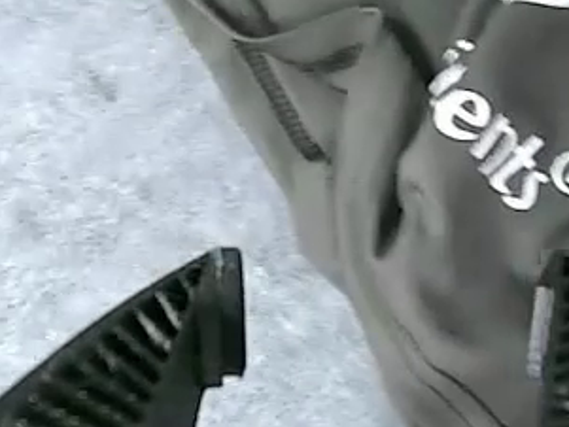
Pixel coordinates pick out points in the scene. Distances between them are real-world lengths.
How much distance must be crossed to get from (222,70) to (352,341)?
0.09m

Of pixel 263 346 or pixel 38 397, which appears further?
pixel 263 346

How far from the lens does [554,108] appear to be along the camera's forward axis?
24.2cm

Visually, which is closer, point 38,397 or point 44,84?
point 38,397

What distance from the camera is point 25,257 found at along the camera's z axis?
0.29 m

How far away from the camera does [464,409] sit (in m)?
0.25

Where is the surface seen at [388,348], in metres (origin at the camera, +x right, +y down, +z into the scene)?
(0.031, 0.040, 0.259)

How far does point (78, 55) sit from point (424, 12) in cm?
11.5

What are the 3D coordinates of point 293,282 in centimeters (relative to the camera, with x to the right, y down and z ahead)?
(0.3, 2.1, 27.1)

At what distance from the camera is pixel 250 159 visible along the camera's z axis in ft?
0.90

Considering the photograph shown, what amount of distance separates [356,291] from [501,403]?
0.05 m

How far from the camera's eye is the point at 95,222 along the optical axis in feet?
0.93

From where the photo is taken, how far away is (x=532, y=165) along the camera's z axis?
241mm

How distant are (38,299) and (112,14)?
98mm

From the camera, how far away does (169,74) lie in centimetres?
27.8

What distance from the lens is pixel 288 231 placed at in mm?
271

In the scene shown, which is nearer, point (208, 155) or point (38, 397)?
point (38, 397)

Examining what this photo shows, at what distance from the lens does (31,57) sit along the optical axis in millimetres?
286

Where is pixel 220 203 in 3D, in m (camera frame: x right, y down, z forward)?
(-0.021, -0.003, 0.275)

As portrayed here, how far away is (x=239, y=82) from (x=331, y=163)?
40 millimetres
